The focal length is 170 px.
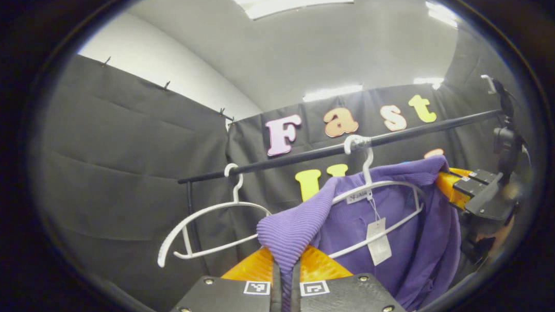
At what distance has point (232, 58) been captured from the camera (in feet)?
6.065

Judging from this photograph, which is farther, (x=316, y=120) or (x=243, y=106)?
(x=243, y=106)

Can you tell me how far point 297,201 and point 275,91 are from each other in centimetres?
232.5

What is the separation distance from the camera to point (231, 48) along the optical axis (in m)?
1.654

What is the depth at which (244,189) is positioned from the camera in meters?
1.117

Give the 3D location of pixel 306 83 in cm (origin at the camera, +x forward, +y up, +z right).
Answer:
(245.8, 137.2, 47.2)

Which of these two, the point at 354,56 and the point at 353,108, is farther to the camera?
the point at 354,56

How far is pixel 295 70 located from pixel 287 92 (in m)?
0.561

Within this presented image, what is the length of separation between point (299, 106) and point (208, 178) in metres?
1.046

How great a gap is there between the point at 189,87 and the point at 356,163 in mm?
1675

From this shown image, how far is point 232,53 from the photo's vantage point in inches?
68.89

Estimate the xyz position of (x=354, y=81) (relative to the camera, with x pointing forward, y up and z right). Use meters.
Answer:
(2.300, 1.429, 1.287)

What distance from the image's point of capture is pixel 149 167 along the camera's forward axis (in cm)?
70.7

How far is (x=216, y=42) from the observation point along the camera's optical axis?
58.92 inches

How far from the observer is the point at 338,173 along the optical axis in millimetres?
932

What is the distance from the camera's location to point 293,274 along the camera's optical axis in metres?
0.073

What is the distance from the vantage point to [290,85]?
2519 millimetres

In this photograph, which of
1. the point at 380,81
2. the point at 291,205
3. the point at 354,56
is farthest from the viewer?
the point at 380,81

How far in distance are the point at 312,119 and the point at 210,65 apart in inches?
72.30

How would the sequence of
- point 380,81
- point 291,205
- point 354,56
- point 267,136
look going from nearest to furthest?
1. point 291,205
2. point 267,136
3. point 354,56
4. point 380,81

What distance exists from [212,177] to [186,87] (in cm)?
145.5

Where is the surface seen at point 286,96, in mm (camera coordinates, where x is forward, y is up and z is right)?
(2794, 1230, 163)
